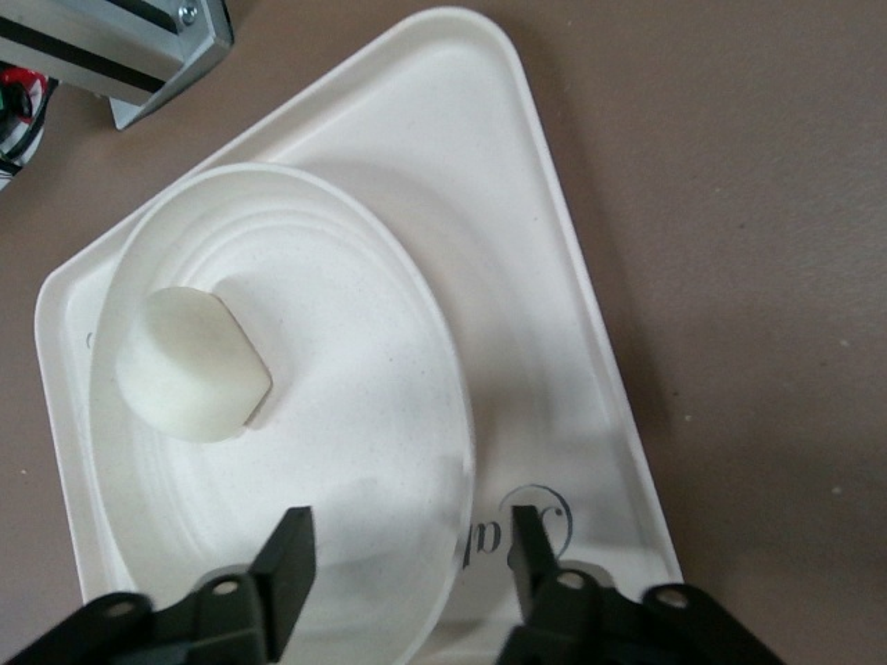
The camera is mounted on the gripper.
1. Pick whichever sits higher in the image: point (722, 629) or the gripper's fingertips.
The gripper's fingertips are higher in the image.
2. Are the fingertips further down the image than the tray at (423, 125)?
Yes.
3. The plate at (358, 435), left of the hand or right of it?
For the plate at (358, 435), it's left.
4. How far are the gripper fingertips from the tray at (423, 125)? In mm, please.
About 133 mm.
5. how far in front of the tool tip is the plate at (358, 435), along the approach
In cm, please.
Approx. 4.0 cm.
